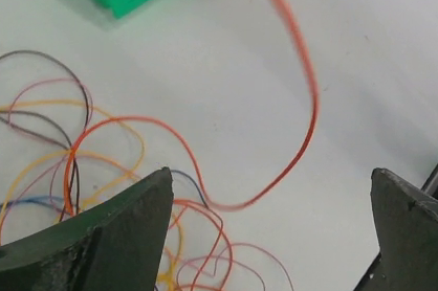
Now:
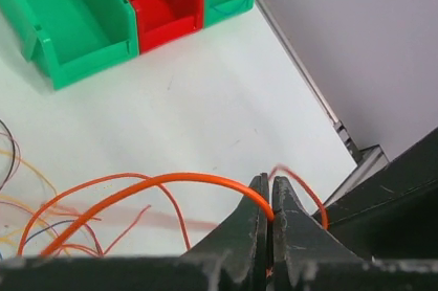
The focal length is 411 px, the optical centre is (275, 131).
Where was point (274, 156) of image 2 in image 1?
[395, 65]
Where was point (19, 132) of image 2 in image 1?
[87, 76]
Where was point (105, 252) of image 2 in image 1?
[213, 205]
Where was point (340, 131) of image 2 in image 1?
out of view
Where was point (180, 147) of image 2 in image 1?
[279, 68]
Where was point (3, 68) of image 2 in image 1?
[56, 6]
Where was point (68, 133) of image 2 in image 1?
[143, 69]
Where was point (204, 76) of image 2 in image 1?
out of view
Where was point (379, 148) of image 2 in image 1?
out of view
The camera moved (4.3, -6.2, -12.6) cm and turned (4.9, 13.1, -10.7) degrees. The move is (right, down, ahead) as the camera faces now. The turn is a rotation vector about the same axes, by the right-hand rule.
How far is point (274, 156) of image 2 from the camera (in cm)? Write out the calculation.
Match in image 1: (395, 65)
Lens distortion: small
With the camera's turn undone = (395, 65) rotated by (-4.9, -13.1, 10.7) degrees = (304, 116)
Shift in y = 116 - 156 = -40 px
Pixels from centre = 116 - 131 = -15 px
Depth = (focal length * move down - pixels from centre * move ahead) / shift = (411 * (-6.2) - (-15) * (-12.6)) / (-40) = (-2548.2 - 189) / (-40) = -2737.2 / (-40) = 68.4 cm
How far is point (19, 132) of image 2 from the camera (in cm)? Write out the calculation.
Match in image 1: (87, 76)
Lens distortion: small
With the camera's turn undone = (87, 76) rotated by (-4.9, -13.1, 10.7) degrees = (-26, 58)
Shift in y = 58 - 132 = -74 px
Pixels from centre = 58 - 131 = -73 px
Depth = (focal length * move down - pixels from centre * move ahead) / shift = (411 * (-6.2) - (-73) * (-12.6)) / (-74) = (-2548.2 - 919.8) / (-74) = -3468 / (-74) = 46.9 cm
